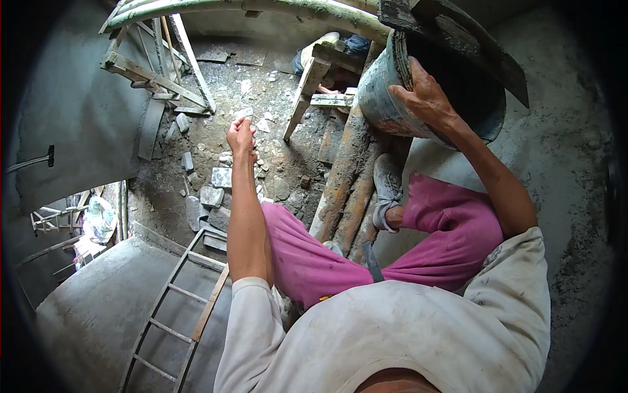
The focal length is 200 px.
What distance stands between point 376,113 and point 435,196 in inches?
11.05

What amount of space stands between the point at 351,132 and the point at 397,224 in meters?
0.327

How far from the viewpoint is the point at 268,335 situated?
0.229 m

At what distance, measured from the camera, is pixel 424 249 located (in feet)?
1.180

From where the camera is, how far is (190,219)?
2048 mm

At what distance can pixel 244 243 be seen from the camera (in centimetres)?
31.9

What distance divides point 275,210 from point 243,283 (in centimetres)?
17.4

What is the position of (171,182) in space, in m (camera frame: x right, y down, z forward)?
(-1.821, -0.234, 2.089)

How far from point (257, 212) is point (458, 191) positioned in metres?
0.374

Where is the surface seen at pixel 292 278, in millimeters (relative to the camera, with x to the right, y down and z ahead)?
(-45, 168, 410)

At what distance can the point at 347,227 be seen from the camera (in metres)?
0.716

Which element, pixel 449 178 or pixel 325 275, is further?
pixel 449 178

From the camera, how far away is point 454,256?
0.898 feet

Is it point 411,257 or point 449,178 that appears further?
point 449,178

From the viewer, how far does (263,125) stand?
198.0 centimetres

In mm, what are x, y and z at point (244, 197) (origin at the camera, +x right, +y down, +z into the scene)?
(-127, -5, 356)

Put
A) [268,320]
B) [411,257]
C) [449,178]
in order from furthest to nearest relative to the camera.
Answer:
[449,178], [411,257], [268,320]

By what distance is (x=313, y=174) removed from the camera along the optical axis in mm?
2107

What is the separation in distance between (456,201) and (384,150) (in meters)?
0.392

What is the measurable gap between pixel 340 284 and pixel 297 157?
1.819 m

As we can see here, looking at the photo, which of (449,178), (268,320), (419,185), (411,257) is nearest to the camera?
(268,320)

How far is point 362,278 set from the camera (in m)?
0.391
